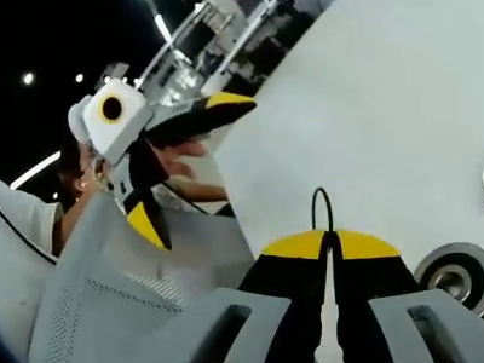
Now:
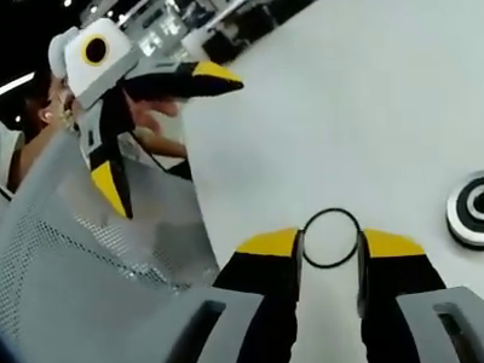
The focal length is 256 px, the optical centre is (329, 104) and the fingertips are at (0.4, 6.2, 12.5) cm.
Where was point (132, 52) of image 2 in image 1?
[148, 105]
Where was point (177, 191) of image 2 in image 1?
[222, 228]
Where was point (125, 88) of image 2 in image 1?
[148, 139]
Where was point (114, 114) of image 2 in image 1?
[143, 165]
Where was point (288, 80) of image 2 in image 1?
[306, 98]
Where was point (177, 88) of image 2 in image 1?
[196, 126]
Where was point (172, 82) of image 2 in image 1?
[189, 121]
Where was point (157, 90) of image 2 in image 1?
[179, 132]
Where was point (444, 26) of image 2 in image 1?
[440, 6]
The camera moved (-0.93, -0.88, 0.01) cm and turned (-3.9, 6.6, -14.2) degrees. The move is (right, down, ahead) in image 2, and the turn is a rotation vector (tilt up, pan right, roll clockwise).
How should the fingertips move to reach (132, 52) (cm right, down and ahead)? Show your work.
Same point in image 1: (148, 105)
Lens distortion: too large to triangulate
Estimated depth ≈ 19.3 cm
Right of the camera ≈ -19.4 cm
Down from the camera ≈ -5.1 cm
Offset = (right, down, depth) − fingertips = (-19.4, -5.1, 19.3) − (0.4, 6.2, 12.5) = (-19.8, -11.3, 6.8) cm
Between the fingers? no
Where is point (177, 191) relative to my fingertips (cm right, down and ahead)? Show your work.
Same point in image 1: (222, 228)
Lens distortion: too large to triangulate
Estimated depth ≈ 25.2 cm
Right of the camera ≈ -18.1 cm
Down from the camera ≈ 10.3 cm
Offset = (right, down, depth) − fingertips = (-18.1, 10.3, 25.2) − (0.4, 6.2, 12.5) = (-18.5, 4.1, 12.7) cm
Between the fingers? no
